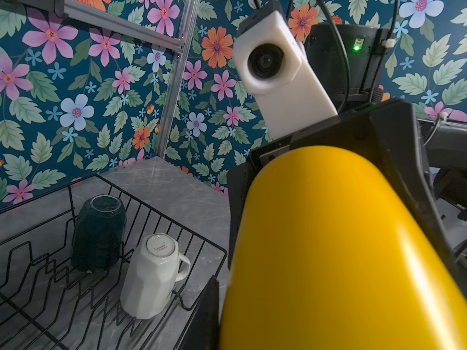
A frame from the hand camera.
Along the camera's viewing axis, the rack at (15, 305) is 33 cm out.
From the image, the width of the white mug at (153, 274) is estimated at 8 cm.
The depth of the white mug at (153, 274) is 33 cm.
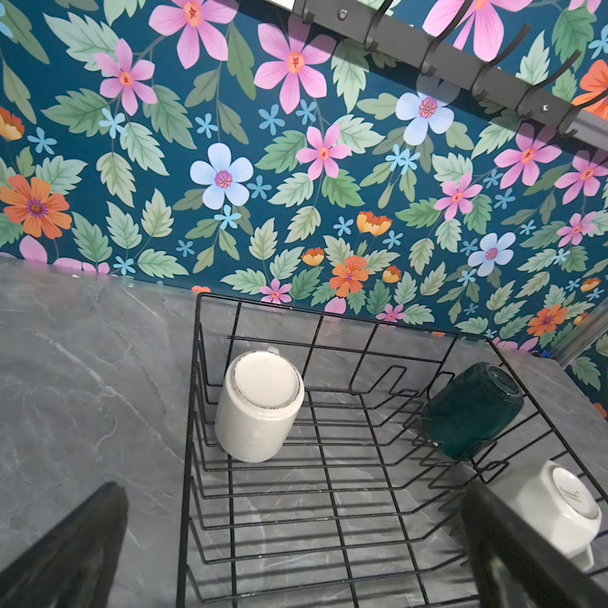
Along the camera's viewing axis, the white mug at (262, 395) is 33 cm out.
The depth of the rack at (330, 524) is 37 cm.
